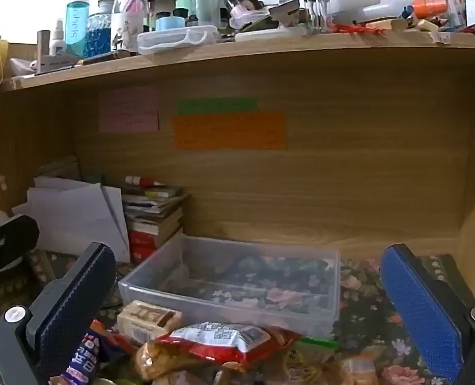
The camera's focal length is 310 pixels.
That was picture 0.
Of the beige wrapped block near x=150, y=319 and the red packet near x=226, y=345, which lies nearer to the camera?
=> the red packet
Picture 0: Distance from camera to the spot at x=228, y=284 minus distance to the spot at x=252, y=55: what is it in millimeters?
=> about 211 millimetres
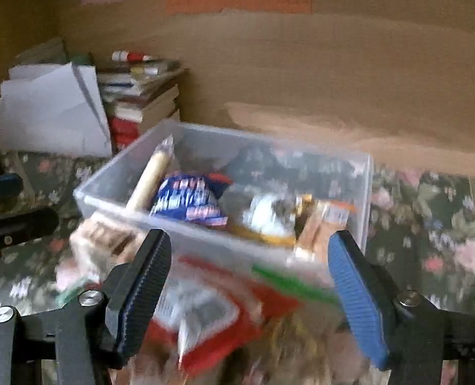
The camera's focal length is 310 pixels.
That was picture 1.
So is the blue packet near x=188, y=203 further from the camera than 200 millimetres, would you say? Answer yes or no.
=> yes
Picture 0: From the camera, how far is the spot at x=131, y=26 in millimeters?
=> about 340 millimetres
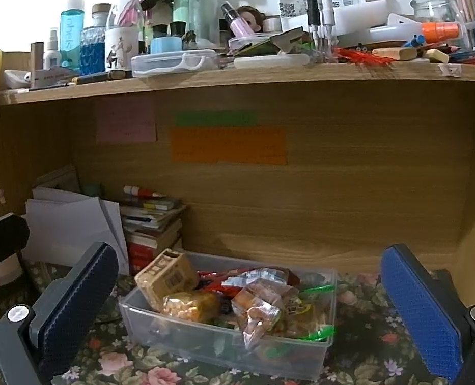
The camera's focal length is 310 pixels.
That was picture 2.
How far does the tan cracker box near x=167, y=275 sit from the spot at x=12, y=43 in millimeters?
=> about 761 millimetres
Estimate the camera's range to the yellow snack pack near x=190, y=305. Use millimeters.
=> about 346 millimetres
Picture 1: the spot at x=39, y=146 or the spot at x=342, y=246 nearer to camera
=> the spot at x=342, y=246
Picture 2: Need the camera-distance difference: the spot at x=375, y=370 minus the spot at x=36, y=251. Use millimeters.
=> about -187 millimetres
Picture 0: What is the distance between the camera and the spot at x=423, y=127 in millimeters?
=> about 433 millimetres
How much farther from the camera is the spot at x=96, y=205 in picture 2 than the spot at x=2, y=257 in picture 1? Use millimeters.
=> 210 millimetres
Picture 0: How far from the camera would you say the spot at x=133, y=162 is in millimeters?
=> about 608 millimetres
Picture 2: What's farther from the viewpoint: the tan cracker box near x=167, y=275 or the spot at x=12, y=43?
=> the spot at x=12, y=43
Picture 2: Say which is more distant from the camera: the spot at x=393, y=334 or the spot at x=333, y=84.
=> the spot at x=333, y=84
